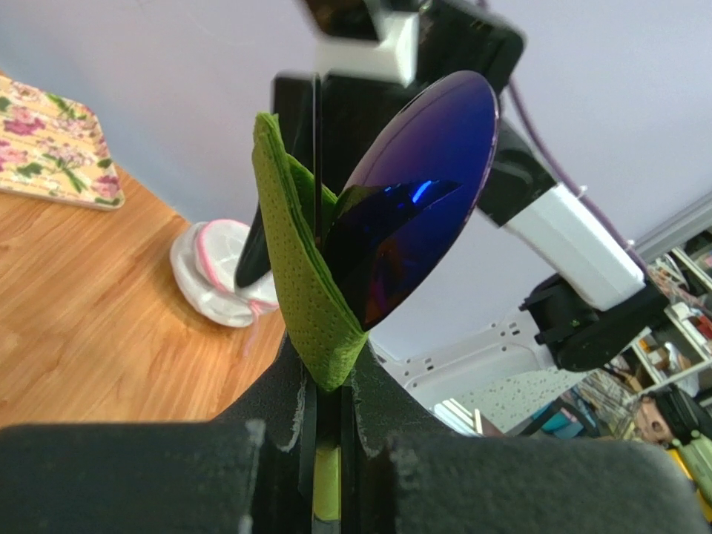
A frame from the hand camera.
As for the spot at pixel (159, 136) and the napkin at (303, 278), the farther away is the spot at pixel (159, 136).
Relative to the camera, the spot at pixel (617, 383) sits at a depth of 410.2 centimeters.
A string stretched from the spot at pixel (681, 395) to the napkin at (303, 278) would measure 464.7 centimeters.
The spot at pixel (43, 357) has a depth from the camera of 46.0 centimeters.
